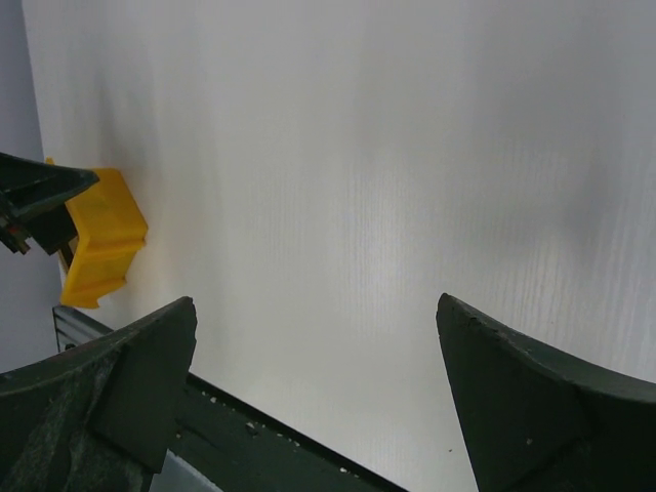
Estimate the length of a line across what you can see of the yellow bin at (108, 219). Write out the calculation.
Real size: about 16.7 cm
Edges: (102, 295), (109, 168)
Apparent size = sqrt((109 - 102)^2 + (295 - 168)^2) = 127 px
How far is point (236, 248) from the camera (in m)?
0.390
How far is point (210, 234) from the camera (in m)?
0.412
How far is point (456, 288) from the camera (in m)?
0.256
